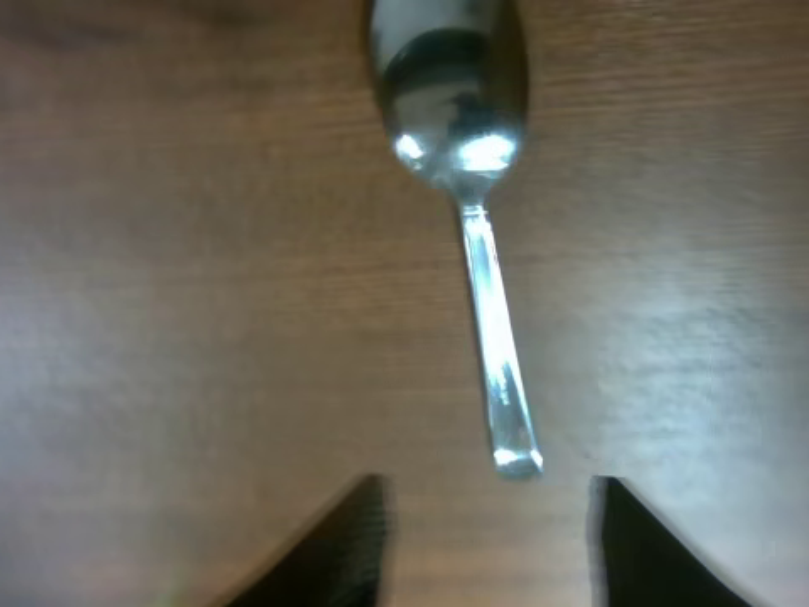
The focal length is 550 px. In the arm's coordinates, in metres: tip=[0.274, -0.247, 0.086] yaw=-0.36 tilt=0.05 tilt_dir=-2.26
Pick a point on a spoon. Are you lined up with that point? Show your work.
Spoon: pixel (447, 42)
Going straight down, the gripper lands at: (492, 273)
Offset right in the image ≈ -0.012 m
Offset up in the image ≈ 0.069 m
Image right, in the arm's axes = (cos(yaw), sin(yaw)) = (cos(-0.36), sin(-0.36)) = (0.936, -0.352)
Image up, in the arm's axes = (-sin(yaw), cos(yaw)) = (0.352, 0.936)
Move = offset right · image right + offset up · image up = -0.012 · (0.936, -0.352) + 0.069 · (0.352, 0.936) = (0.013, 0.069) m
Goal = tip + move = (0.274, -0.247) + (0.013, 0.069) = (0.287, -0.178) m
Length of the move = √(0.013² + 0.069²) = 0.070 m
Lined up (within 0.02 m)? 0.070 ≥ 0.02, so no
